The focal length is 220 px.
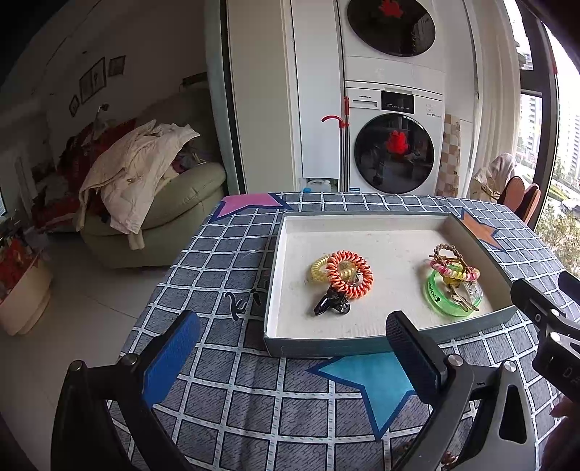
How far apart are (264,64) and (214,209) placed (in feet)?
2.545

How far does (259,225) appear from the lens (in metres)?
0.383

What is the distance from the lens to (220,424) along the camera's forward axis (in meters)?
0.133

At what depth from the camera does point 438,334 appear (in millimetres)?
161

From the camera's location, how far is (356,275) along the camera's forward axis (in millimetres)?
240

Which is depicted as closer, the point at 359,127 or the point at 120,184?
the point at 120,184

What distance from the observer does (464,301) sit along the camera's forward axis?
18.7cm

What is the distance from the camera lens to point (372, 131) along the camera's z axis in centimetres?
106.5

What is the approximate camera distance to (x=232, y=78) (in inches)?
30.77

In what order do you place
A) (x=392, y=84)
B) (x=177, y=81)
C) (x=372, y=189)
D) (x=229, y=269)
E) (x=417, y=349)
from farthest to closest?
(x=177, y=81) → (x=372, y=189) → (x=392, y=84) → (x=229, y=269) → (x=417, y=349)

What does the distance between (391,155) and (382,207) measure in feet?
3.022

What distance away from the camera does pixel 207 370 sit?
17.7 cm

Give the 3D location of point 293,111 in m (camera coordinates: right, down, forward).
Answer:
(0.005, -0.653, 0.932)

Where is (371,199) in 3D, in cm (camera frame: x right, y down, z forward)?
(16.2, -9.9, 43.4)

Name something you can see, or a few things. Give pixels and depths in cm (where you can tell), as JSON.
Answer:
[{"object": "orange coil hair tie", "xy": [350, 274]}, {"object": "yellow coil hair tie", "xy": [318, 266]}, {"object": "sofa", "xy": [174, 195], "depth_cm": 81.6}, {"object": "tray", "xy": [276, 268], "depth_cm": 24.2}]

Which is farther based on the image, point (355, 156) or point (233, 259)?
point (355, 156)

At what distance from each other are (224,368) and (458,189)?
1.631 m

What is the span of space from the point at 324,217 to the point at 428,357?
0.283 meters
